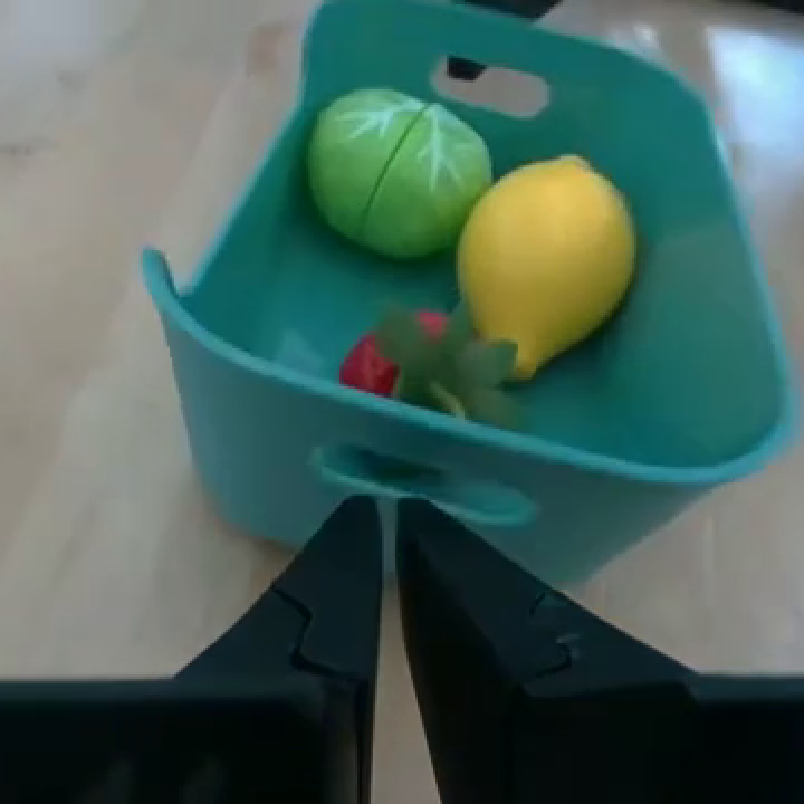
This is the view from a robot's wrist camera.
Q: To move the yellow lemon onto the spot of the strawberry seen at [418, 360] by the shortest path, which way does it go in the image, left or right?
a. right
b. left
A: b
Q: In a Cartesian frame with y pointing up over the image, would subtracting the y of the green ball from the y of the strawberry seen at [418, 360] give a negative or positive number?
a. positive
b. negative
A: b
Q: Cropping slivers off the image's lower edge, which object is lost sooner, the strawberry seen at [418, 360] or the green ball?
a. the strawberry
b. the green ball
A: a
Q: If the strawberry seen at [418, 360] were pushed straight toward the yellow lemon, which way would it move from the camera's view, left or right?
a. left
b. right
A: b
